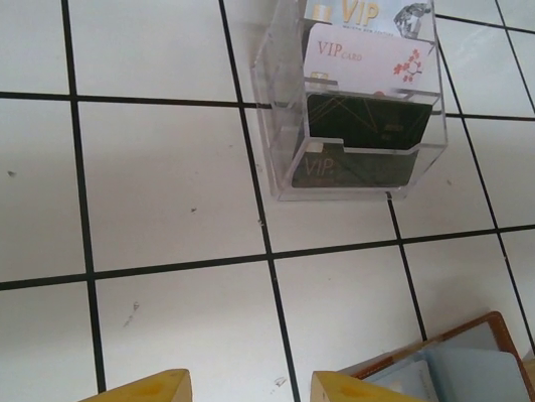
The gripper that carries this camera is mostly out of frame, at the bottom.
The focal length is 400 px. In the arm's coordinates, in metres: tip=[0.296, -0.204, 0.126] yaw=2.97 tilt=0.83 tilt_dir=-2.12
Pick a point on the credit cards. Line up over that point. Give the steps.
Credit cards: pixel (365, 58)
Spot straight below the gripper: (161, 377)
Gap right in the picture ≈ 0.099 m
Gap up in the picture ≈ 0.178 m
Picture right, in the arm's axes = (cos(yaw), sin(yaw)) = (cos(2.97), sin(2.97)) = (-0.985, 0.171)
Picture up, in the arm's axes = (-sin(yaw), cos(yaw)) = (-0.171, -0.985)
Move = gap right × picture right + gap up × picture up = 0.099 × (-0.985, 0.171) + 0.178 × (-0.171, -0.985) = (-0.128, -0.158) m
Target = tip + move = (0.296, -0.204) + (-0.128, -0.158) = (0.168, -0.362) m
Length of the move = √((-0.128)² + (-0.158)²) = 0.203 m
Lined up before moving (within 0.02 m)? 0.203 ≥ 0.02, so no
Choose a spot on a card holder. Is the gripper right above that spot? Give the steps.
Card holder: pixel (449, 368)
Spot straight below the gripper: (161, 377)
Gap right in the picture ≈ 0.183 m
Gap up in the picture ≈ 0.003 m
Picture right, in the arm's axes = (cos(yaw), sin(yaw)) = (cos(2.97), sin(2.97)) = (-0.985, 0.171)
Picture up, in the arm's axes = (-sin(yaw), cos(yaw)) = (-0.171, -0.985)
Move = gap right × picture right + gap up × picture up = 0.183 × (-0.985, 0.171) + 0.003 × (-0.171, -0.985) = (-0.181, 0.028) m
Target = tip + move = (0.296, -0.204) + (-0.181, 0.028) = (0.115, -0.176) m
Length of the move = √((-0.181)² + 0.028²) = 0.183 m
Lined up (within 0.02 m)? 0.183 ≥ 0.02, so no
